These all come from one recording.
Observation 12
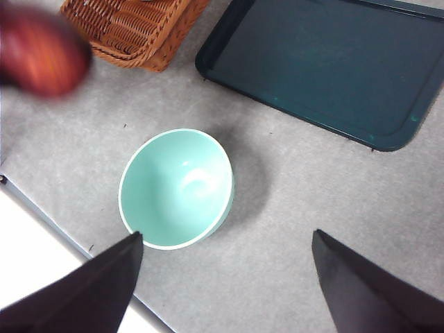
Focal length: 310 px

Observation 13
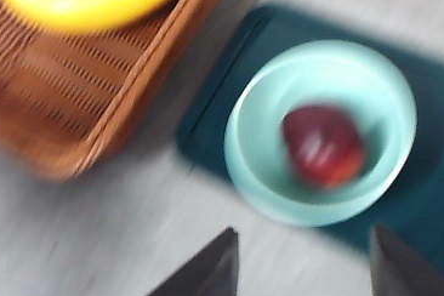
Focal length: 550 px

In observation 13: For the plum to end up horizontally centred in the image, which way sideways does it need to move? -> left
